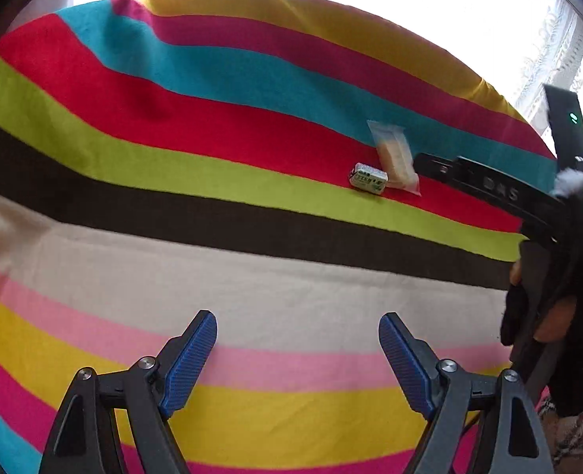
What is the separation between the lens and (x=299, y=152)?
218 mm

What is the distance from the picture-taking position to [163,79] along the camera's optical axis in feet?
0.581

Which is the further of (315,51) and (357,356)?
(315,51)

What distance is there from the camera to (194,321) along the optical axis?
0.100 m

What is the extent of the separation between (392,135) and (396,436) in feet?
0.884

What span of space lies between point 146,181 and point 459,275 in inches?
11.29

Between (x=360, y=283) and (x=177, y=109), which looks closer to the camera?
(x=360, y=283)

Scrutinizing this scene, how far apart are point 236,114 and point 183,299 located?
174 mm

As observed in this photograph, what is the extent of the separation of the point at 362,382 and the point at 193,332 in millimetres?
97

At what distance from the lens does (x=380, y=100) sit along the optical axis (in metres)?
0.220

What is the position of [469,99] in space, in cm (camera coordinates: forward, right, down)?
(19.9, 21.1, -16.9)

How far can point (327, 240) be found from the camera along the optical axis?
0.578 ft

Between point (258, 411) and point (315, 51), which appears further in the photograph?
point (315, 51)

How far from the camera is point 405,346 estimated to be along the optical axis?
0.273 ft

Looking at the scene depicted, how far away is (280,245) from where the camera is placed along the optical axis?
165mm

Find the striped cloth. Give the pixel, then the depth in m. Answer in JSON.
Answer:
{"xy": [182, 141], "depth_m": 0.189}

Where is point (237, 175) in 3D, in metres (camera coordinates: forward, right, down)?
(0.192, -0.044, -0.050)

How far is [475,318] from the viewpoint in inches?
6.40
